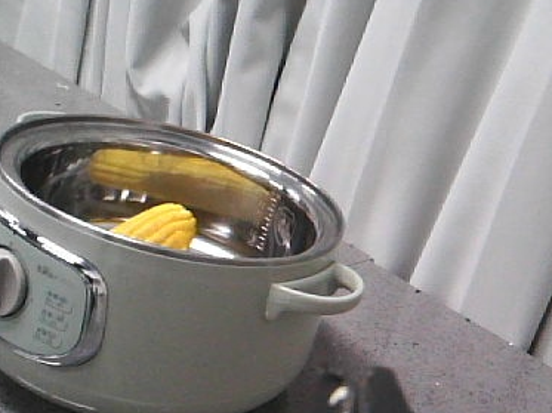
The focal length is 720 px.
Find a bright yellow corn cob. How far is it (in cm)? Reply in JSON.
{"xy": [194, 181], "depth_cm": 60.5}
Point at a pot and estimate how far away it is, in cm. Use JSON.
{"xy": [125, 329], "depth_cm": 40.8}
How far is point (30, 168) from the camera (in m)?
0.474
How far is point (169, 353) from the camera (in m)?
0.420
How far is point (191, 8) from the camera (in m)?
1.017
